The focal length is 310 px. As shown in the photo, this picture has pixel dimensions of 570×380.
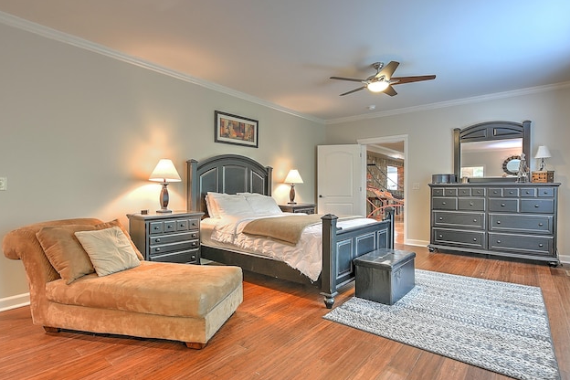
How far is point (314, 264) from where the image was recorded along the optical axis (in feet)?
9.70

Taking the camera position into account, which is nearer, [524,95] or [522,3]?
[522,3]

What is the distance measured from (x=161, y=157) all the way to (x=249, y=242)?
1691 millimetres

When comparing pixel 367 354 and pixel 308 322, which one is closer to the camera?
pixel 367 354

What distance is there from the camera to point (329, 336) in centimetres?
234

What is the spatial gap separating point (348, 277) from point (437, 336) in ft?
3.25

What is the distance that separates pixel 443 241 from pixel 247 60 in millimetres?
4202

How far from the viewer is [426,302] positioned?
9.68 feet

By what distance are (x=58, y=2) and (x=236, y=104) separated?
8.65ft

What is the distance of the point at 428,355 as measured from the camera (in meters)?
2.06

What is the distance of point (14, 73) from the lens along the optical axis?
2896 millimetres

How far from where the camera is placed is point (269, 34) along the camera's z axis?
10.1 ft

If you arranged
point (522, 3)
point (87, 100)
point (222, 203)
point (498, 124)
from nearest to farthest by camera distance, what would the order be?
point (522, 3) → point (87, 100) → point (222, 203) → point (498, 124)

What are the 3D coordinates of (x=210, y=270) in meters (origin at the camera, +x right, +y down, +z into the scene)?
(-0.62, 0.68, 2.60)

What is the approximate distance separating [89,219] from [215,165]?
1918 mm

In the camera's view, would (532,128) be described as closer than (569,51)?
No

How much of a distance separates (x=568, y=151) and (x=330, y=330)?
4.68 m

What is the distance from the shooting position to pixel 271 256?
3.27 metres

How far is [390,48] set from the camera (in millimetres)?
3381

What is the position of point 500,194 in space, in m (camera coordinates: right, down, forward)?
(3.25, 0.06, 4.63)

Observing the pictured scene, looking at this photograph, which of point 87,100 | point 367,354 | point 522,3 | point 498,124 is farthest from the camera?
point 498,124

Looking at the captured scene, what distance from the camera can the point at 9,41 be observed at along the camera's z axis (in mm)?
2877

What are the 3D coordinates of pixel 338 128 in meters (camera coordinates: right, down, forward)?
(1.20, -1.38, 6.92)
